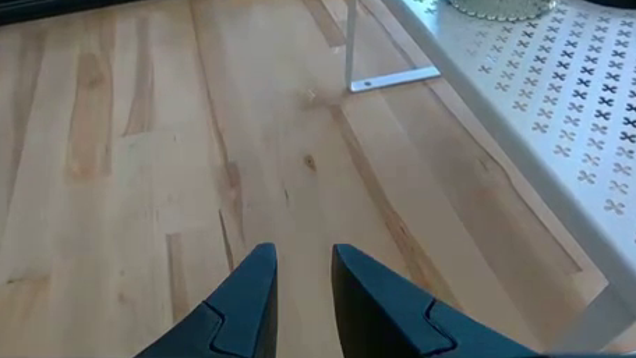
the surface at column 392, row 32 distance to camera (centimetres):
53.4
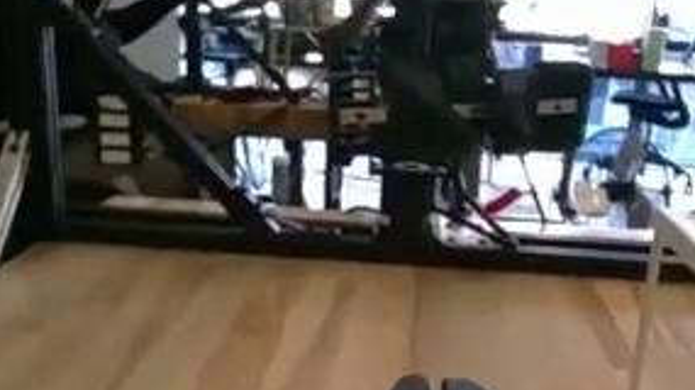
the surface at column 310, row 123 distance to camera (centimetres):
182.2
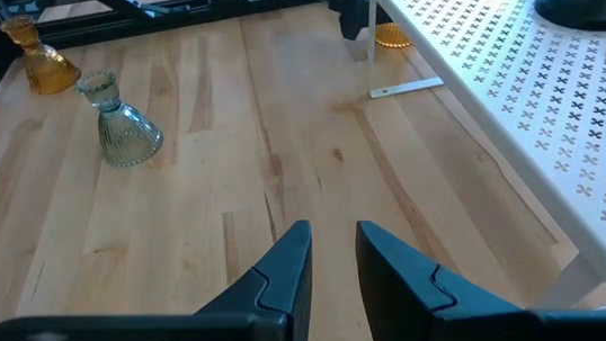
the surface at column 578, row 160 distance to camera (centimetres):
18.5
